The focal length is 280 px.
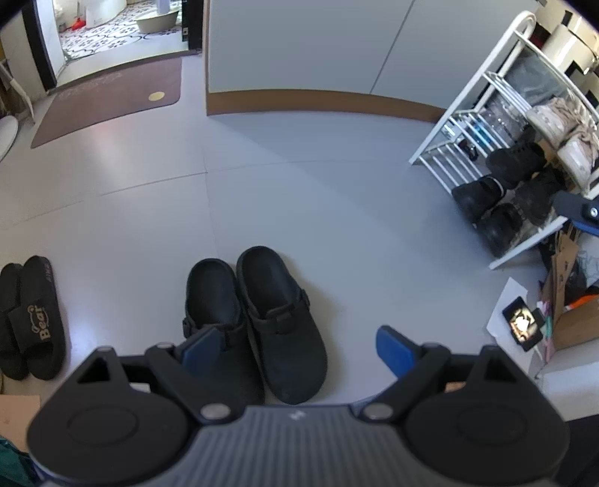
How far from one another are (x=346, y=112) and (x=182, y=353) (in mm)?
913

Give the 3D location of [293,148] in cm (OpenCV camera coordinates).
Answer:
(-1.2, -30.5, 69.5)

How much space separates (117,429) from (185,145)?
2.409 feet

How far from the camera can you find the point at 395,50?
22.78 inches

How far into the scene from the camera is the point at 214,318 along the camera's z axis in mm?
470

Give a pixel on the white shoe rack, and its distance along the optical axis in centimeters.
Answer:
[472,87], 49.0 centimeters

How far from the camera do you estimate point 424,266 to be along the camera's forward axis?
63.1 centimetres

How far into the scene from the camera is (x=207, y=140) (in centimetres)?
65.7

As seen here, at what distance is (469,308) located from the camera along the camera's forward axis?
0.61 metres

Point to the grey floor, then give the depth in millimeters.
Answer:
[300, 195], 638 millimeters

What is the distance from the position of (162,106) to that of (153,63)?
368 mm

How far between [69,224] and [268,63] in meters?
0.64

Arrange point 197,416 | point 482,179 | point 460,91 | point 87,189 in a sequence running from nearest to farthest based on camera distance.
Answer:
1. point 197,416
2. point 87,189
3. point 482,179
4. point 460,91

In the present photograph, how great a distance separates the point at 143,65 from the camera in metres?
0.77

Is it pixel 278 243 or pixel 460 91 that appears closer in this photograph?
pixel 278 243

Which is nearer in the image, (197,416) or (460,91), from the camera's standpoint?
(197,416)

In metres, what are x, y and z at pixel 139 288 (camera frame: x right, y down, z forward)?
(-0.318, 0.052, 0.486)

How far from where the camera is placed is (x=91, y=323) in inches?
17.16

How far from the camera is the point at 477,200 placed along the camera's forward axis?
2.005 feet
